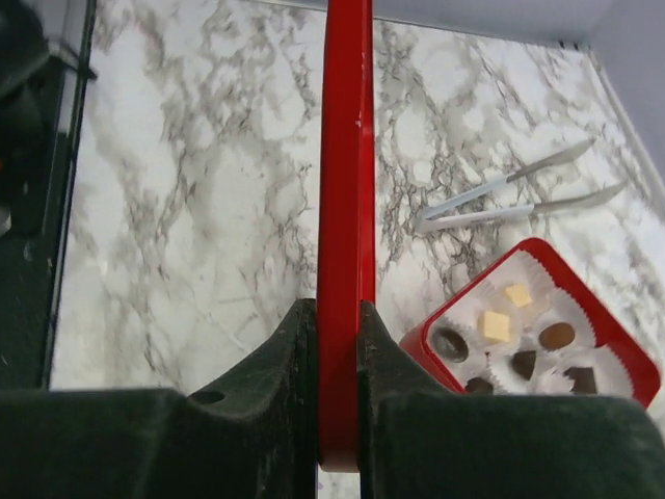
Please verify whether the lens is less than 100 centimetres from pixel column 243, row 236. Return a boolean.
True
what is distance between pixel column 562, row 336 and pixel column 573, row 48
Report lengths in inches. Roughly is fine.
Approximately 21 inches.
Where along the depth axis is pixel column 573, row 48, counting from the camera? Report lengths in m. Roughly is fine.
Approximately 0.73 metres.
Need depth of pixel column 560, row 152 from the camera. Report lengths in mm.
Approximately 578 millimetres.
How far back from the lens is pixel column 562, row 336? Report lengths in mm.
Approximately 439 millimetres.
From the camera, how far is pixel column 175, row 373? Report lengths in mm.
Approximately 365 millimetres.
